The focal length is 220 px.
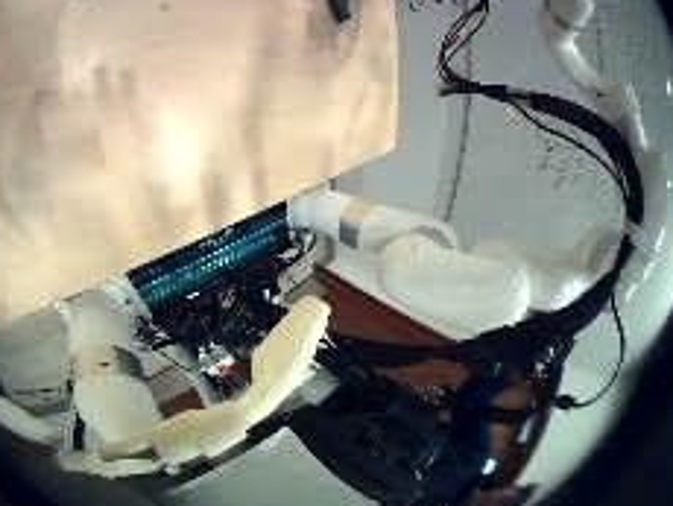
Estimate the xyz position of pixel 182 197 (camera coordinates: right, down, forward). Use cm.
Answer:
(-19.6, -6.0, 23.6)

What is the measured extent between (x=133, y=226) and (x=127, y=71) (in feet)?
0.605

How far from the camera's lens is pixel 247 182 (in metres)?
0.303

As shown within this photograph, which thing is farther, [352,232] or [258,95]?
[352,232]

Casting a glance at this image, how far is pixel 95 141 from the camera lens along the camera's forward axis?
0.397ft

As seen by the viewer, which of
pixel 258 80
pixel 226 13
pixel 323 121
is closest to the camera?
pixel 226 13

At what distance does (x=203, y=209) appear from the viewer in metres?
0.268

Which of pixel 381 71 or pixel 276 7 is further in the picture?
pixel 381 71

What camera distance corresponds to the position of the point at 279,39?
21.3cm

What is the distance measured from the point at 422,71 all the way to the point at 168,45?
1095 mm

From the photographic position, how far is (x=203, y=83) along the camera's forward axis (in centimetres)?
17.7

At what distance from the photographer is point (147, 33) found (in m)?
0.095

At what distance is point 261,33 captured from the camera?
19.0 cm

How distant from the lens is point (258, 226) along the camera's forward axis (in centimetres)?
42.6

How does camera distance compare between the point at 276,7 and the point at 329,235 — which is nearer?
the point at 276,7

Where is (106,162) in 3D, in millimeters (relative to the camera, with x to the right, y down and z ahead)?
(-243, -75, 142)

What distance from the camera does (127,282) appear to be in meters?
0.255

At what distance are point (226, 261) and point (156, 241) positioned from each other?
6.84 inches

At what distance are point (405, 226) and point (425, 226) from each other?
0.033m

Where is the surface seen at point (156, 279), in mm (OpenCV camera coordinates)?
(-296, 67, 311)

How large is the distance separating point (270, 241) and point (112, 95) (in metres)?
0.389

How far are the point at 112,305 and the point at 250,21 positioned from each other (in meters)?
0.448

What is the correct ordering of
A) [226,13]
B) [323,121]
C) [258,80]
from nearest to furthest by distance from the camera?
[226,13]
[258,80]
[323,121]
